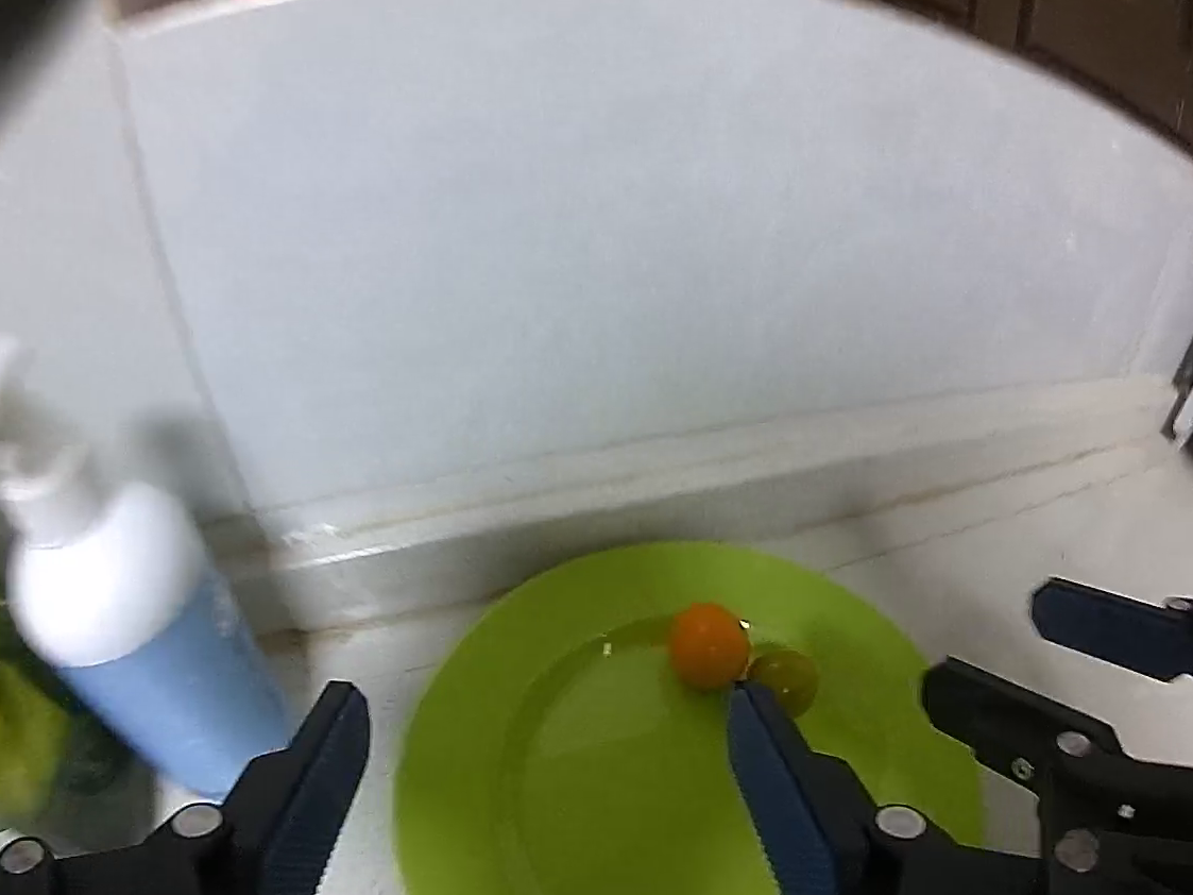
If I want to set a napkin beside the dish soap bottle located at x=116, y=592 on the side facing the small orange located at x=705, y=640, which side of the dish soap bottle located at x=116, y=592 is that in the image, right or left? right
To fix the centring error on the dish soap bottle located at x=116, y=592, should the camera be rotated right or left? left
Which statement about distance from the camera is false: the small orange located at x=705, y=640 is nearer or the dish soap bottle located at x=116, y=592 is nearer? the small orange is nearer
